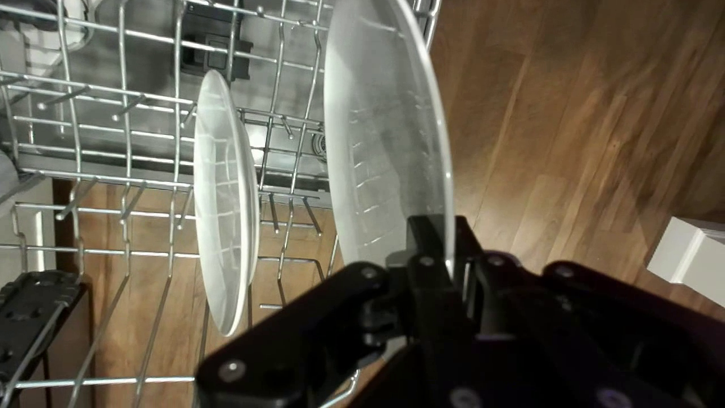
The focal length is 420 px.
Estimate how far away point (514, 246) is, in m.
1.293
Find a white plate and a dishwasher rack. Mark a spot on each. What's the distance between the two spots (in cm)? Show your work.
White plate: at (225, 176), depth: about 32.4 cm
Dishwasher rack: at (127, 101), depth: about 35.4 cm
Offset across the image: about 11.5 cm
Depth offset = 35.4 - 32.4 = 3.0 cm
Total distance = sqrt(offset across the image^2 + depth offset^2) = sqrt(11.5^2 + 3.0^2) = 11.9 cm
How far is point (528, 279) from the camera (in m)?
0.121
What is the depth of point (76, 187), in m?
0.375
